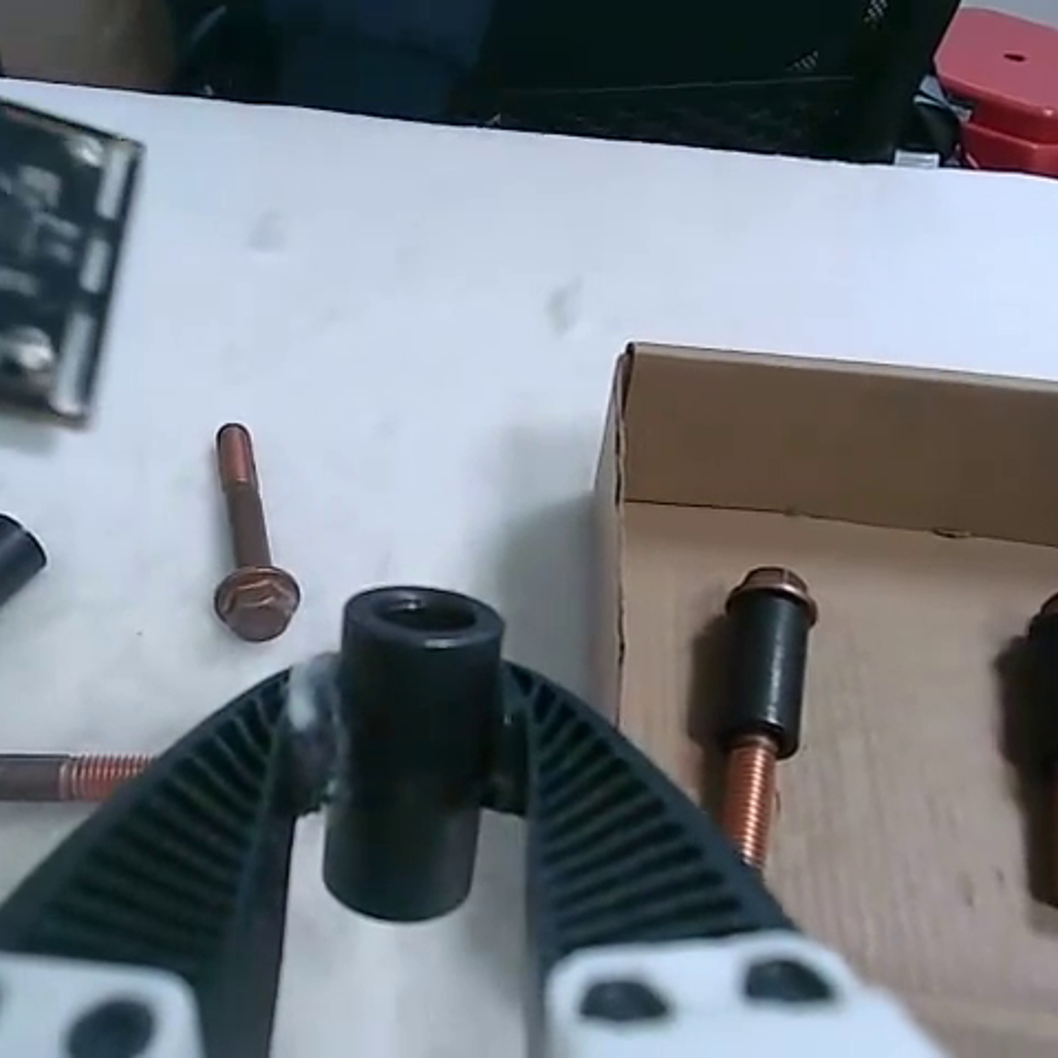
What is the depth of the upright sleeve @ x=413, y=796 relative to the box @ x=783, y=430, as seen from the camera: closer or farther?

Closer

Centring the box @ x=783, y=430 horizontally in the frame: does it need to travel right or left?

Left

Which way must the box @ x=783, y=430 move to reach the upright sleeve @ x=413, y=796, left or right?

Left

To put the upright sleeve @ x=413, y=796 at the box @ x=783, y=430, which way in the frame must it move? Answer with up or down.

Up

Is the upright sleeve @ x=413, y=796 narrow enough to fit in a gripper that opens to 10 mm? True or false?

False

